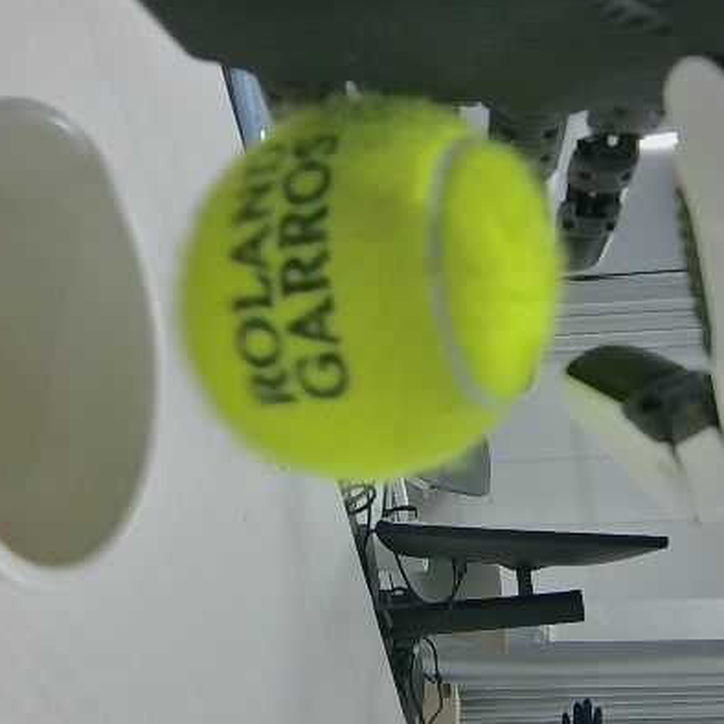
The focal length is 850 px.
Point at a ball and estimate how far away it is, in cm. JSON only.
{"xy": [375, 260], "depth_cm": 10.3}
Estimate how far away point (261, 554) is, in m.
0.580
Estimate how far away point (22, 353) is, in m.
0.214
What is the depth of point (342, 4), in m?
0.087
